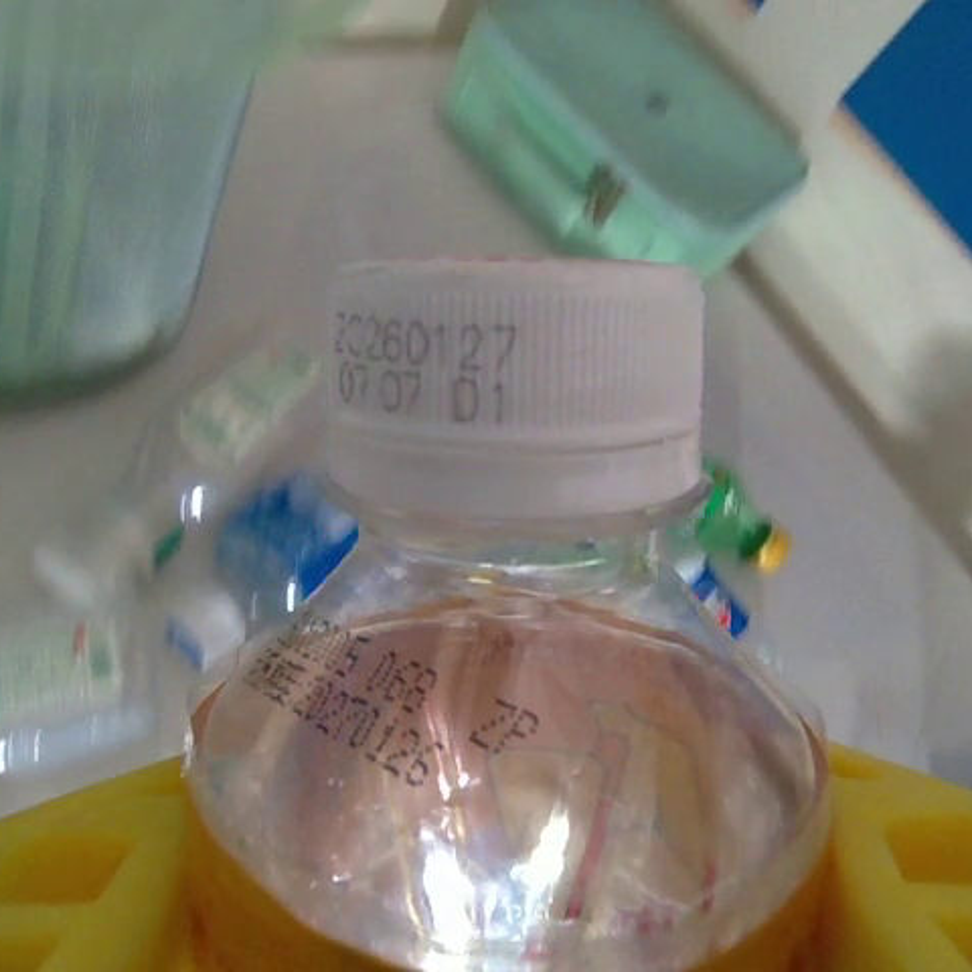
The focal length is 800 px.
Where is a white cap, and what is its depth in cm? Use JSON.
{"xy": [503, 389], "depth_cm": 6.7}
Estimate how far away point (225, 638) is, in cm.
33.1
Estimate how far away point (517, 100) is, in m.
0.569
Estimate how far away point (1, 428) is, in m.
0.376
